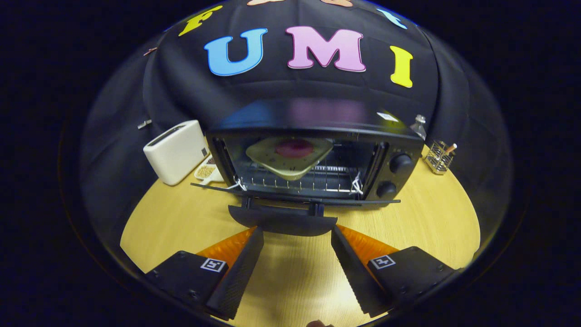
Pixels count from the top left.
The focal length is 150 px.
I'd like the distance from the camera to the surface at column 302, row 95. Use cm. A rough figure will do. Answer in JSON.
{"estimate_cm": 60}
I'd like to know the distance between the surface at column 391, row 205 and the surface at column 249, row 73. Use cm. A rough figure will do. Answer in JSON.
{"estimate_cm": 76}
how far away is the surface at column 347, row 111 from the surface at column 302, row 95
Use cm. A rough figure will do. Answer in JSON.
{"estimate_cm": 47}
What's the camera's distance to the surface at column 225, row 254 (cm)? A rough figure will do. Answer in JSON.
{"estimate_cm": 8}
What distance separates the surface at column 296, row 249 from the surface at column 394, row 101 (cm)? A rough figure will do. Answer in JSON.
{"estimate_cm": 86}
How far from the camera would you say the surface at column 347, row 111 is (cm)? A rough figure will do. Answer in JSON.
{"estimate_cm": 22}
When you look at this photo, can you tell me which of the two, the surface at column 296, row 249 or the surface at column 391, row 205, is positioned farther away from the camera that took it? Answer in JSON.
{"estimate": "surface at column 391, row 205"}
